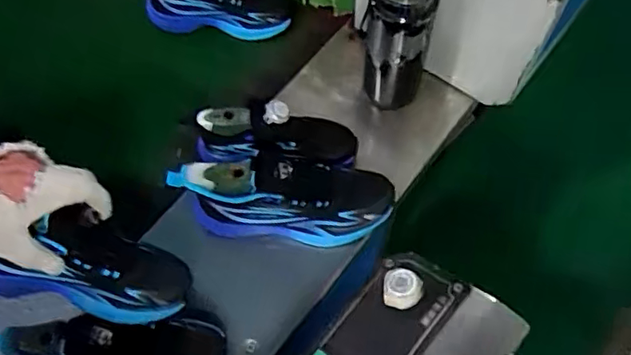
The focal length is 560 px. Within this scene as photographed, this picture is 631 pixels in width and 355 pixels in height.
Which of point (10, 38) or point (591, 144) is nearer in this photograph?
point (10, 38)

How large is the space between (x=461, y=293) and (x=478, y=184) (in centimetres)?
167.0

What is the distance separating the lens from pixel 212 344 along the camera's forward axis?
0.647 meters

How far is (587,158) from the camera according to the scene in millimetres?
1999

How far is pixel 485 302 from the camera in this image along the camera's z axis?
534 mm

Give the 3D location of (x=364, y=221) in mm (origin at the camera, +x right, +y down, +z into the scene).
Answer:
(62, 56, 707)

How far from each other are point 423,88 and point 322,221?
0.273 m

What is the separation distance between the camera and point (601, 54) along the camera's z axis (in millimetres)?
1975

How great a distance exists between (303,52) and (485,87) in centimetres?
28.9

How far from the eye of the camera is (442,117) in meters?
0.812

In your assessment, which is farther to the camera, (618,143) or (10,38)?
(618,143)

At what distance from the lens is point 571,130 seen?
6.692ft

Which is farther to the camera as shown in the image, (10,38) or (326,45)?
(10,38)

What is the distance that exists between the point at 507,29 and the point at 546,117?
1490 mm

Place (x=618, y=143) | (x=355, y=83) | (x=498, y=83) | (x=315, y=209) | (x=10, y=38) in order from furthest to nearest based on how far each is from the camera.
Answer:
(x=618, y=143)
(x=10, y=38)
(x=355, y=83)
(x=498, y=83)
(x=315, y=209)

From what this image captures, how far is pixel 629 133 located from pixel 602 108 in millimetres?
124

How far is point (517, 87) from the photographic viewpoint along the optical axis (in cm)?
75.1

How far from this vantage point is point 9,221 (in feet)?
1.626

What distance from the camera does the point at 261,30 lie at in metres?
0.894

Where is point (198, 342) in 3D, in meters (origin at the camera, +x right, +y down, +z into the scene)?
(-0.134, 0.189, 0.644)

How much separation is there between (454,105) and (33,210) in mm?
562

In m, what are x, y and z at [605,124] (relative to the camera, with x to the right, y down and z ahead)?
(1.027, -0.188, 1.984)

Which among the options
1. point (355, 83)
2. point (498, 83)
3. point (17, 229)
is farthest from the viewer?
point (355, 83)
